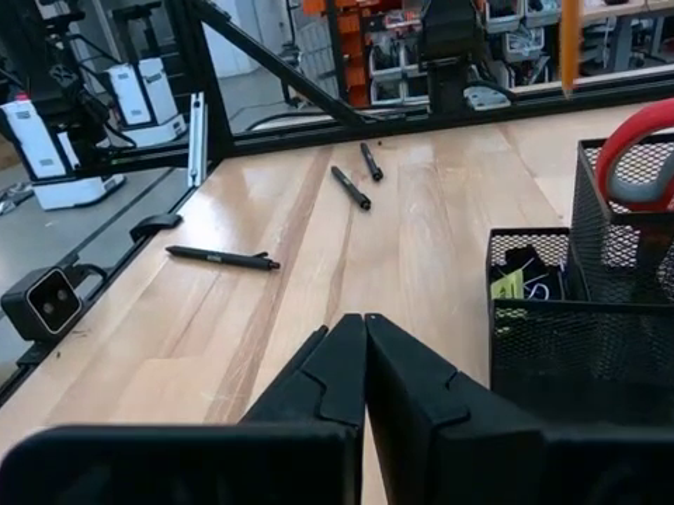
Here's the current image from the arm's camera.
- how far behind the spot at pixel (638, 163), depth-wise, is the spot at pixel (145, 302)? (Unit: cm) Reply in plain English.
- Around 19.6 centimeters deeper.
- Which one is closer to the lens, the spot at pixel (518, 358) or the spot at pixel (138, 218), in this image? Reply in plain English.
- It's the spot at pixel (518, 358).
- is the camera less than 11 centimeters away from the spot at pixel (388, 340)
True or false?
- True
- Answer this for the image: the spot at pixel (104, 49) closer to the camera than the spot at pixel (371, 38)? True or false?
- False
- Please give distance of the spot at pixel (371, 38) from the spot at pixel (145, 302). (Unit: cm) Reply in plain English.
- That's roughly 215.0 centimeters.
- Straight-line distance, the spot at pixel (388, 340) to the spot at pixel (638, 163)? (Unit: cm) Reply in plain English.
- Roughly 16.8 centimeters in a straight line.
